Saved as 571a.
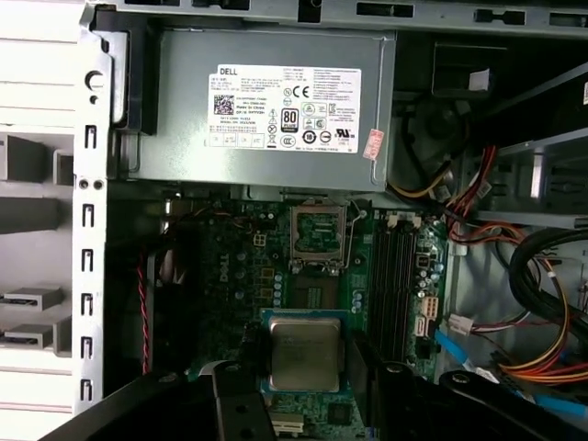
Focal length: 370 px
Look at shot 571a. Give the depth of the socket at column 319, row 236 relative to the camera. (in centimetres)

The depth is 33.2 cm.

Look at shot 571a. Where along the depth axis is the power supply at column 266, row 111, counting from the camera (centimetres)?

Somewhere near 18.6 cm.

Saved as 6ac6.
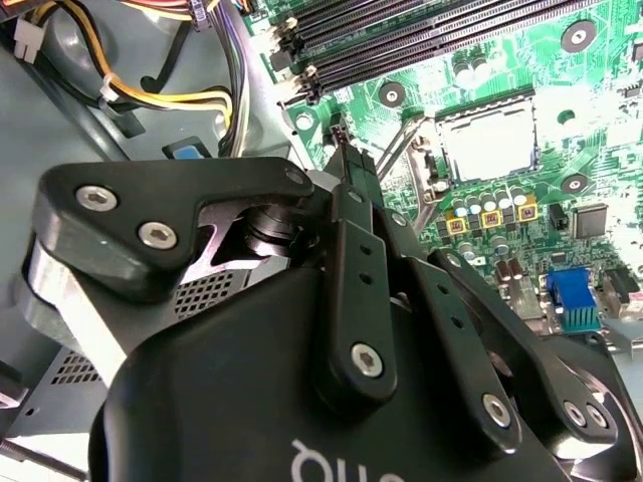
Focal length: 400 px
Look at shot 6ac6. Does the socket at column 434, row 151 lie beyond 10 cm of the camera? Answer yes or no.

Yes.

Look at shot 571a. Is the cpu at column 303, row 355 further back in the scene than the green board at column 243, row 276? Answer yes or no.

No.

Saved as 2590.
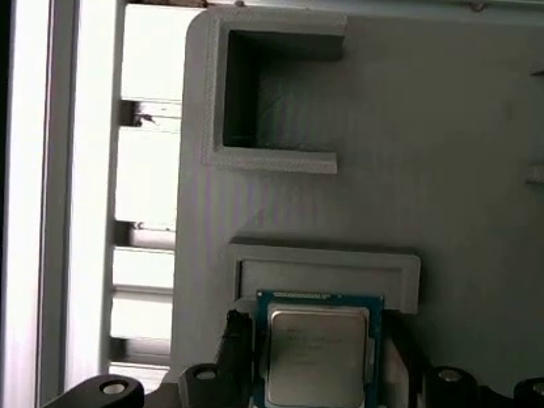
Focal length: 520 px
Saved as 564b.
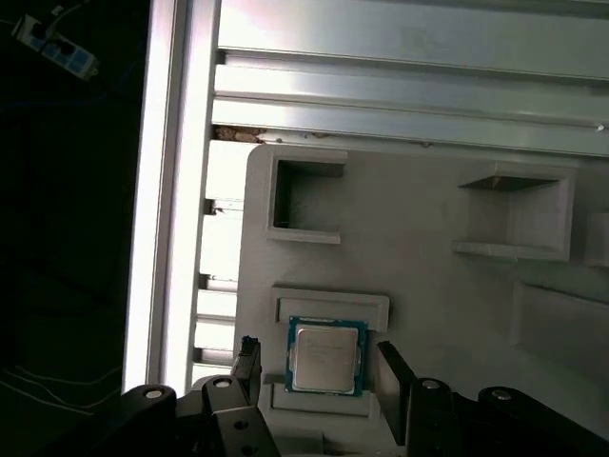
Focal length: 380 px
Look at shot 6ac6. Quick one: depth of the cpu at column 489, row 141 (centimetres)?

Around 18.5 cm.

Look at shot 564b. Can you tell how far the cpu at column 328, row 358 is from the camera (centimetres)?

It's 18.0 cm away.

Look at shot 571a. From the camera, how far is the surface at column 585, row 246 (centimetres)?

Roughly 34.2 cm from the viewpoint.

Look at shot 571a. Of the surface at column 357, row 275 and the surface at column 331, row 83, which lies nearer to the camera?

Going with the surface at column 331, row 83.

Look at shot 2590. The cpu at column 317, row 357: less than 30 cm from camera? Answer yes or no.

Yes.

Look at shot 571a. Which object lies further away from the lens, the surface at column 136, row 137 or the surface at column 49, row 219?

The surface at column 49, row 219 is further.

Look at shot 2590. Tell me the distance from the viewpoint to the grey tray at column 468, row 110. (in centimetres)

It's roughly 15.7 cm from the lens.

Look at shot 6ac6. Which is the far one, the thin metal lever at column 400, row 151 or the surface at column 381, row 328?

Looks like the thin metal lever at column 400, row 151.

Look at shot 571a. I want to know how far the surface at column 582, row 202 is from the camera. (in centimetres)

That's 33.2 cm.

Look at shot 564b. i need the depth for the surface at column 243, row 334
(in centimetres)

Roughly 19.4 cm.

